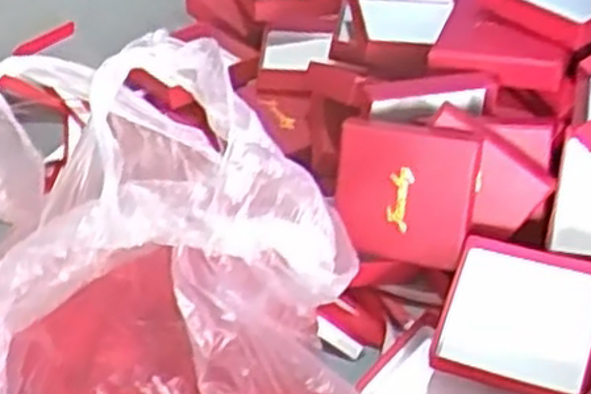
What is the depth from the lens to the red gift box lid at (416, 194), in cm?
62.7
